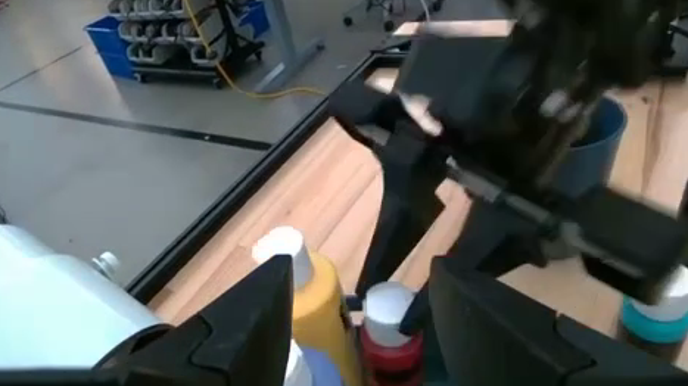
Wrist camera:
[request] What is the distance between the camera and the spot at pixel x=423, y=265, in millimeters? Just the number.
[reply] 442
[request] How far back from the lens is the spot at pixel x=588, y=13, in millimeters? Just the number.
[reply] 207
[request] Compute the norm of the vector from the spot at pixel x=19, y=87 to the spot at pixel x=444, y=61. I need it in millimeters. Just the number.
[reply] 5176
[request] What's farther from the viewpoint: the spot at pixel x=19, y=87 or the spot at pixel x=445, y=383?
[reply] spot at pixel x=19, y=87
